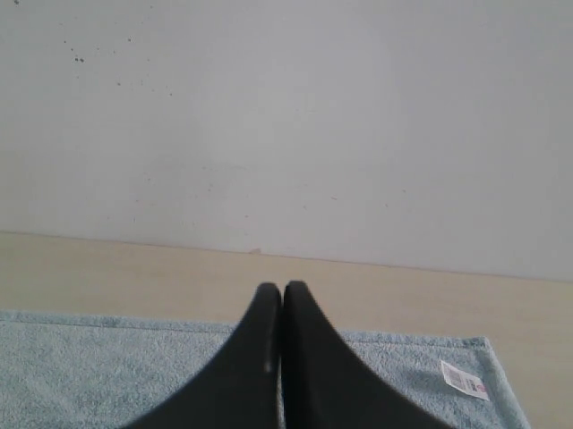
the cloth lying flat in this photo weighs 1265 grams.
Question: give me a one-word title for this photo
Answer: towel

Question: Pick the nearer of the tag @ 463,379 and the surface at 167,144.
Answer: The tag @ 463,379

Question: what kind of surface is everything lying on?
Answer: it's a plain, light tan tabletop or similar flat surface.

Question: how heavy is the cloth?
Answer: 1265 grams

Question: what is distance of the surface at 397,127 to the camera
Answer: About 24.4 inches

Question: Is the surface at 358,57 farther from the camera than the towel @ 89,366, or is it the other way around?
Answer: The surface at 358,57

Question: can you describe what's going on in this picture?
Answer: a grayish-blue towel is spread out on a light tan surface, with a small white tag near its right edge. a plain pale wall fills the background, and dark gripper fingers poke up from the bottom of the frame.

Question: Which is further off, the surface at 85,33 or the surface at 269,330?
Answer: The surface at 85,33

